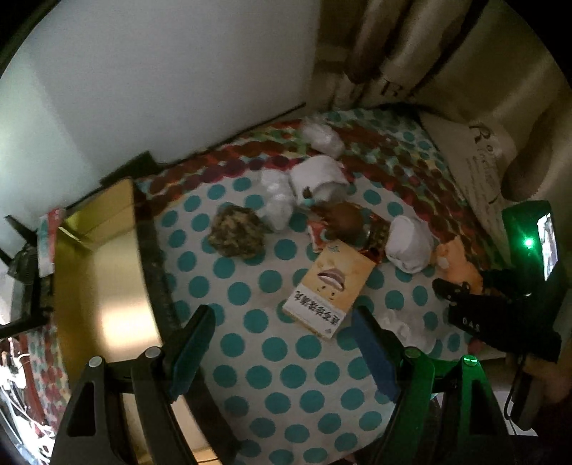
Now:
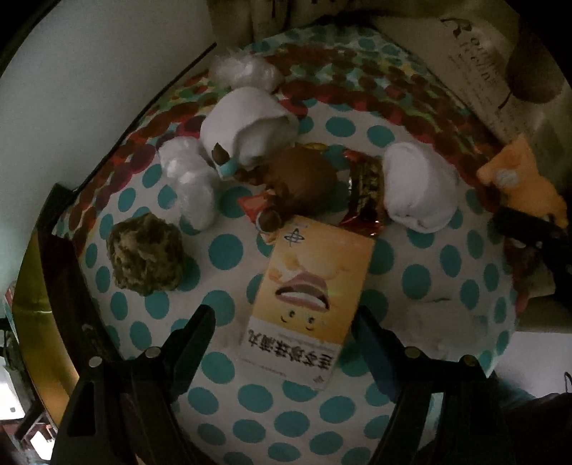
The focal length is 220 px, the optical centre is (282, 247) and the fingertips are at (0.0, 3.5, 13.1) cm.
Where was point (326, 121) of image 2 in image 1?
[364, 191]
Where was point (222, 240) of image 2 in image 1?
[285, 242]
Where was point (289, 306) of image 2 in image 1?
[323, 283]
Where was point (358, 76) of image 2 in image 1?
[393, 164]
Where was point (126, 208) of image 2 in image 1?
[214, 198]
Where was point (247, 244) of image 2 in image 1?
[300, 249]
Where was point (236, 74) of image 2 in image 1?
[318, 138]
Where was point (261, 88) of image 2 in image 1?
[331, 156]
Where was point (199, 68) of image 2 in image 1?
[287, 117]
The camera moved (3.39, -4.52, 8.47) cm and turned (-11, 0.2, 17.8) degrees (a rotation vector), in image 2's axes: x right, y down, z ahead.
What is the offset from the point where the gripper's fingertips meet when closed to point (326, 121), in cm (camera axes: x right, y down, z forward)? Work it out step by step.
In image 1: (364, 191)
Lens distortion: too large to triangulate
Depth ≈ 15.9 cm
Right of the camera ≈ 3.7 cm
Down from the camera ≈ -10.5 cm
Offset = (right, down, depth) - fingertips = (3.7, -10.5, 15.9) - (0.0, 3.5, 13.1) = (3.7, -14.0, 2.8) cm
Between the fingers? no
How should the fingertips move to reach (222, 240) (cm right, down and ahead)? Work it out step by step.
In image 1: (285, 242)
Lens distortion: small
Corrected for the turn = (285, 242) rotated by (11, -0.2, -17.8) degrees = (276, 199)
Shift in x = 276 - 222 = 54 px
Pixels from centre = 276 - 282 = -6 px
Depth = (focal length · move right - pixels from centre · move ahead) / shift = (220 · 3.39 - (-6) · 8.47) / 54 = (745.8 - (-50.82)) / 54 = 796.62 / 54 = 14.8 cm
Right of the camera ≈ -4.2 cm
Down from the camera ≈ -0.5 cm
Offset = (right, down, depth) - fingertips = (-4.2, -0.5, 14.8) - (0.0, 3.5, 13.1) = (-4.2, -4.0, 1.7) cm
Between the fingers? no
